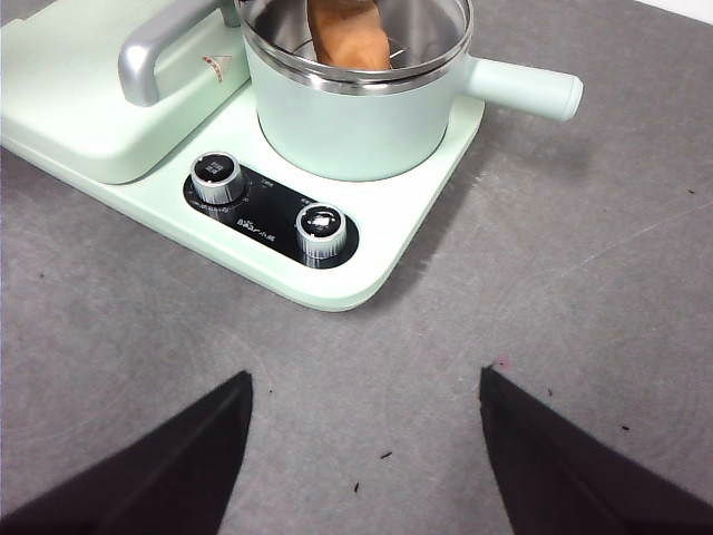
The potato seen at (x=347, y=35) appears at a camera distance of 13 inches.
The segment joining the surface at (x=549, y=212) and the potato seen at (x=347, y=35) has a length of 9 inches.
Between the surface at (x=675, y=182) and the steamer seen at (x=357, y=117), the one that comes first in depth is the steamer seen at (x=357, y=117).
